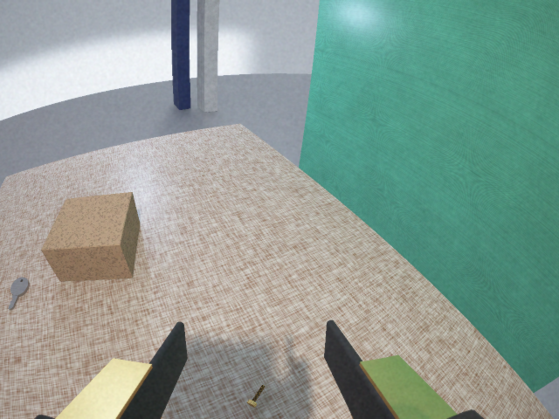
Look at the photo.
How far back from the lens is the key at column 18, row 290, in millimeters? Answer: The depth is 185mm.
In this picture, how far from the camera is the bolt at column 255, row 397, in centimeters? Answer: I'd estimate 16cm.
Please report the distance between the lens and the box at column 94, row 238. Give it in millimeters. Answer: I'd estimate 208mm.
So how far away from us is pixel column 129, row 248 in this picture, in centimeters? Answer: About 24cm from the camera.
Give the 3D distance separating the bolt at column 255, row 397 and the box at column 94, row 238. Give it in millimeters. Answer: About 191mm, straight-line.
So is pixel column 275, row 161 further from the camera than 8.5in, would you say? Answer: yes
